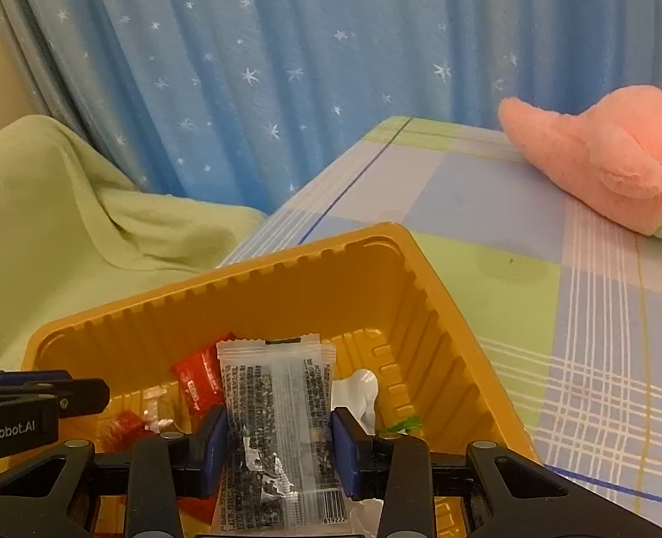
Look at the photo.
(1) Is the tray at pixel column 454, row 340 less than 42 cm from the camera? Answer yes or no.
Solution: yes
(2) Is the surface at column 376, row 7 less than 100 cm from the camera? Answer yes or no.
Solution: yes
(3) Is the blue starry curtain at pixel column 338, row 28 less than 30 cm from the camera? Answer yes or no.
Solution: no
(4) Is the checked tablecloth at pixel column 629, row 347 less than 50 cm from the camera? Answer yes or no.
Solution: yes
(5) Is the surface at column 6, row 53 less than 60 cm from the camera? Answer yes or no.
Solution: no
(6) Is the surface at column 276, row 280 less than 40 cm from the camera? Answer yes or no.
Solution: yes
